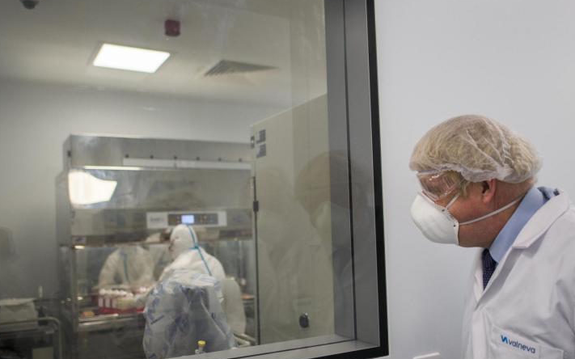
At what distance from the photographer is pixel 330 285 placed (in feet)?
4.78

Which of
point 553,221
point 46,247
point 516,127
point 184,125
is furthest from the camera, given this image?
point 184,125

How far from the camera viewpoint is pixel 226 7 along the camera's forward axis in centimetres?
150

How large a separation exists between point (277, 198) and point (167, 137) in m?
0.52

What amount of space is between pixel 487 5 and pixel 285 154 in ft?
2.59

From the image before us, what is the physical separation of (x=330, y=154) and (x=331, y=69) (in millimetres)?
246

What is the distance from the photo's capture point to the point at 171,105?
1881mm

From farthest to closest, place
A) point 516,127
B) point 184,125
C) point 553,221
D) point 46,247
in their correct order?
point 184,125 → point 516,127 → point 46,247 → point 553,221

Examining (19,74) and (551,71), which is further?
(551,71)

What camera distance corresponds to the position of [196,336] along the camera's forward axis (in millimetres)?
1281

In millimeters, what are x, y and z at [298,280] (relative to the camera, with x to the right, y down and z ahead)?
(34, 327, 1621)

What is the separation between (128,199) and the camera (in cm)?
193

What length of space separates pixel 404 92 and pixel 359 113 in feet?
0.52

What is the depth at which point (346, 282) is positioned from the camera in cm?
140

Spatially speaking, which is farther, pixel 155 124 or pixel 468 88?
pixel 155 124

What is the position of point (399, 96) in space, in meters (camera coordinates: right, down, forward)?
(0.31, -0.23, 1.39)

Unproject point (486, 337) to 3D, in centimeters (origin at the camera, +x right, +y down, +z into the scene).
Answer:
(46, 36, 115)

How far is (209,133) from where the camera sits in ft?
6.61

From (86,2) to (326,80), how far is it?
0.73 metres

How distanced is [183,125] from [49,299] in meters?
0.79

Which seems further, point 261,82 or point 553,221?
point 261,82

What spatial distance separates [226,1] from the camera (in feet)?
4.84

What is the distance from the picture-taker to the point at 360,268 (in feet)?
4.48
